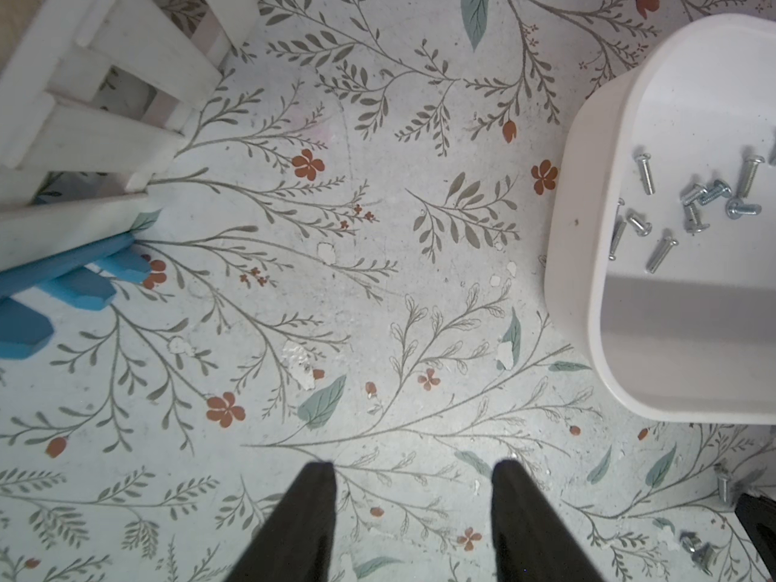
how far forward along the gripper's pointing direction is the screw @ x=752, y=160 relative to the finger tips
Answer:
Around 17.2 centimetres
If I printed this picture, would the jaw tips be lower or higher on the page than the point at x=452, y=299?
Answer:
Lower
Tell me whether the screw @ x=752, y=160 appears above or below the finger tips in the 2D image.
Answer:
Above
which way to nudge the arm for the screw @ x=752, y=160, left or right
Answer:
Right
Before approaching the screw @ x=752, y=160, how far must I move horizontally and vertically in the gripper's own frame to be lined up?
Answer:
19.3 centimetres right, 2.7 centimetres up
